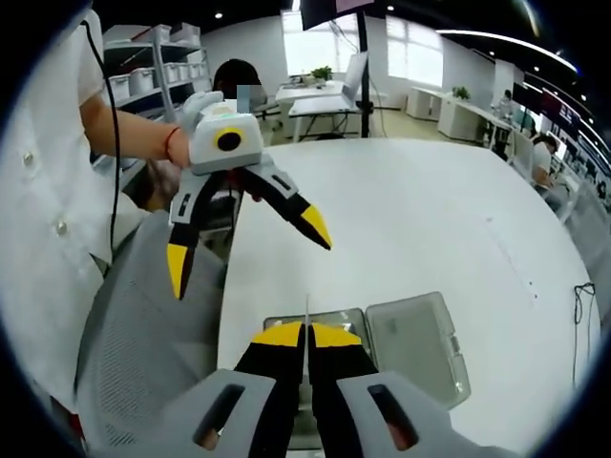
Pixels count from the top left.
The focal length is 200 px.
Straight-line distance, point x=451, y=331 to point x=309, y=310, in centimetres? A rough figure will do. Leave out the unit.
=> 20
point x=203, y=175 further than 26 cm from cam
=> Nope
Please tell me the depth of point x=230, y=319 as seen from the camera. Use centimetres. A rough figure will do. Leave out the unit.
=> 26
